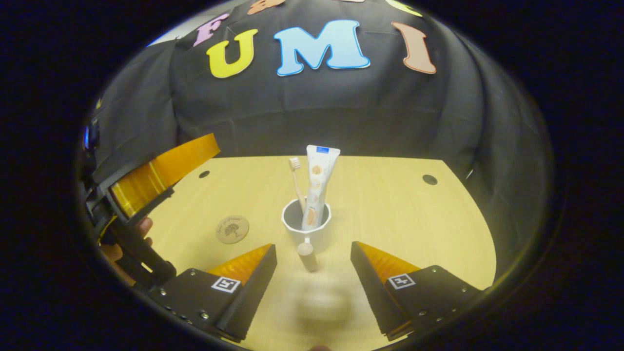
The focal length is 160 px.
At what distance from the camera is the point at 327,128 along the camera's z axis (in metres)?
0.59

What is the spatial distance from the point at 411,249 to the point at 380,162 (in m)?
0.39

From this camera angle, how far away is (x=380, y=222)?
322 mm

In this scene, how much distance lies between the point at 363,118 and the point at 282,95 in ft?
1.11

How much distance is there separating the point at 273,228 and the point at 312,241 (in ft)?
0.47

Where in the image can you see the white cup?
(307,229)

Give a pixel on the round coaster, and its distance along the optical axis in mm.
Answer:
[232, 229], 322 mm

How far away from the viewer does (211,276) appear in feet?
0.21

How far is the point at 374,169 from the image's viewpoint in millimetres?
513

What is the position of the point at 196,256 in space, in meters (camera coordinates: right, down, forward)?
(-0.274, 0.204, 0.246)

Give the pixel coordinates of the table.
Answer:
(390, 219)

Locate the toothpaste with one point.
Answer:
(315, 188)

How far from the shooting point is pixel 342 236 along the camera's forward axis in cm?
30.3

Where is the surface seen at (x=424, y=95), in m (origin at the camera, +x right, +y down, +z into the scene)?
(0.428, -0.365, 0.400)

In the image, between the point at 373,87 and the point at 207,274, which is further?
the point at 373,87

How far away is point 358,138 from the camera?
58.9cm

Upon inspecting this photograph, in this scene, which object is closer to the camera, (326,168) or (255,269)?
(255,269)

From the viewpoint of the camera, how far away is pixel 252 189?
461 mm

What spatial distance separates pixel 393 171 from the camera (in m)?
0.49

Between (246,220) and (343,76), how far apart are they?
24.06 inches

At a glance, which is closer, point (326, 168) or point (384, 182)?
point (326, 168)

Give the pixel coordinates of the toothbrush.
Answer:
(296, 183)
